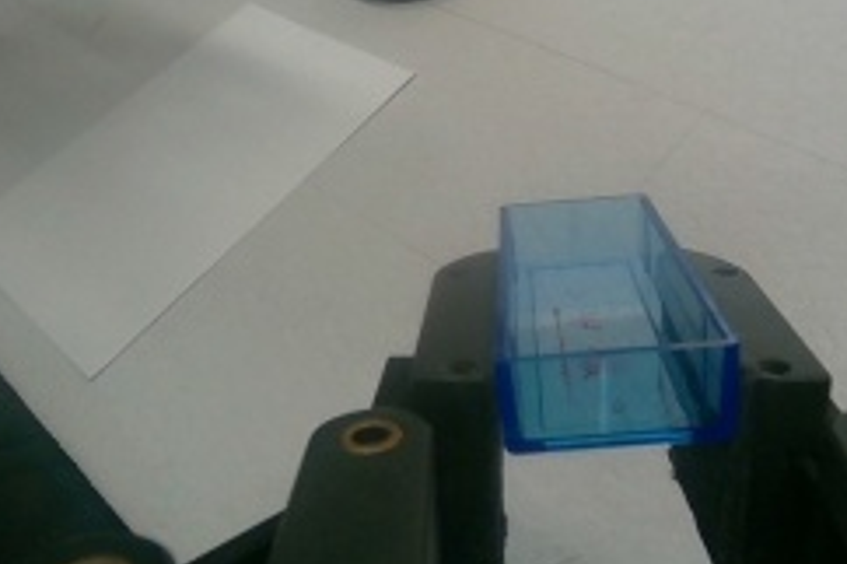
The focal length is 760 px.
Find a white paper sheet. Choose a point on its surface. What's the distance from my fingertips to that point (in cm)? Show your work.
Where the fingertips would meet: pixel (576, 316), depth ≈ 11.2 cm
White paper sheet: pixel (138, 204), depth ≈ 26.9 cm
Forward = object depth - fingertip depth = 26.9 - 11.2 = 15.7 cm
Right of the fingertips ≈ -14.3 cm
Down from the fingertips ≈ -3.0 cm
Straight-line distance = sqrt(forward^2 + right^2 + down^2) = sqrt(15.7^2 + (-14.3)^2 + (-3.0)^2) = 21.4 cm
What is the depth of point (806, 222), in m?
0.21
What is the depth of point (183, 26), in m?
0.33
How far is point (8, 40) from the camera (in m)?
0.35
